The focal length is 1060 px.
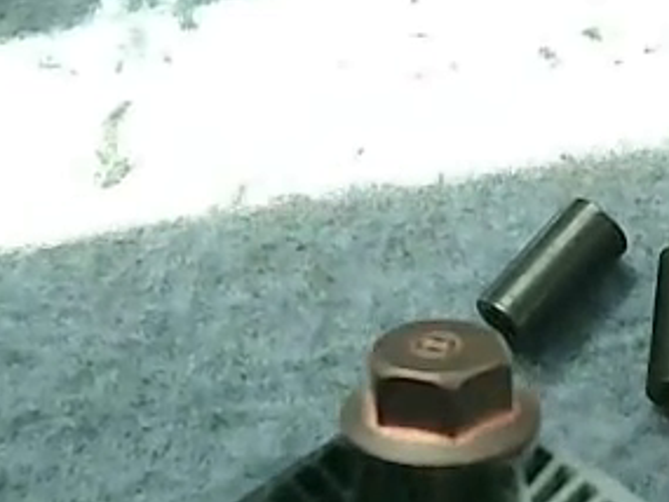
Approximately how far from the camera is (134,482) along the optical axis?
248 mm

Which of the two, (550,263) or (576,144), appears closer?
(550,263)

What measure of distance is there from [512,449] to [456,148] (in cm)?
17.5

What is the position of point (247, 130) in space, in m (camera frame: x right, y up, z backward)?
(-0.023, 0.032, -0.288)

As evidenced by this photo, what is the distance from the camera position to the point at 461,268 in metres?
0.254

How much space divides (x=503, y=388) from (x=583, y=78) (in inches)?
7.28

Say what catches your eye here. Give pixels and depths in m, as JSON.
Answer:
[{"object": "copper-coloured bolt", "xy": [440, 392], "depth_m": 0.101}]

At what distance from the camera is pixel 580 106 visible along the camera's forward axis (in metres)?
0.268

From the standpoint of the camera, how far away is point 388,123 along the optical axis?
0.917 feet

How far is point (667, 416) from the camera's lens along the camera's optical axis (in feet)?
0.737

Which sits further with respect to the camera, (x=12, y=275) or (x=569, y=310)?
(x=12, y=275)

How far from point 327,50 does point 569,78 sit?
2.66 inches

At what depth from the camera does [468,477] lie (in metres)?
0.102

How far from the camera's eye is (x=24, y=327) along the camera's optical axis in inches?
10.80

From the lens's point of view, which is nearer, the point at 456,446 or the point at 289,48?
the point at 456,446

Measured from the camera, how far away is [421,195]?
26.7 centimetres

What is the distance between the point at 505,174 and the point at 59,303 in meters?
0.116

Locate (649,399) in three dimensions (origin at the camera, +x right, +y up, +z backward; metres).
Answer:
(0.069, -0.033, -0.228)
